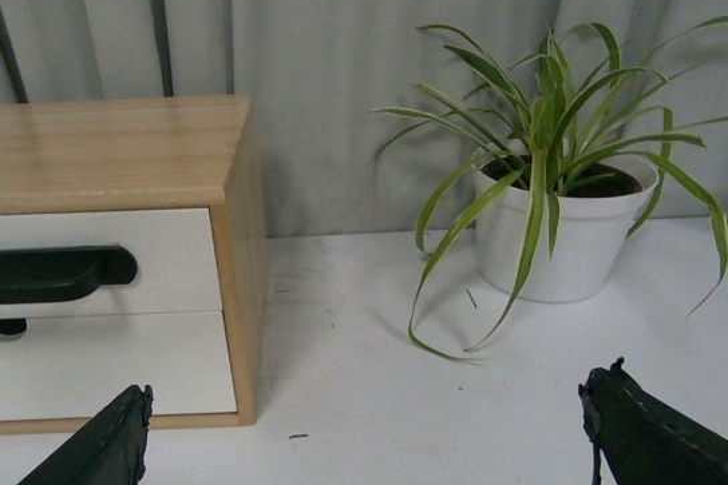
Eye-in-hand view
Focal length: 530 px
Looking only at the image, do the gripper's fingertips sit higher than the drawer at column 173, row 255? No.
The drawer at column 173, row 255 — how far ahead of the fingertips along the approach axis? 9.1 in.
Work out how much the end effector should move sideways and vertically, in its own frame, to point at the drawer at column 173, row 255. Left 3.6 in, down 3.9 in.
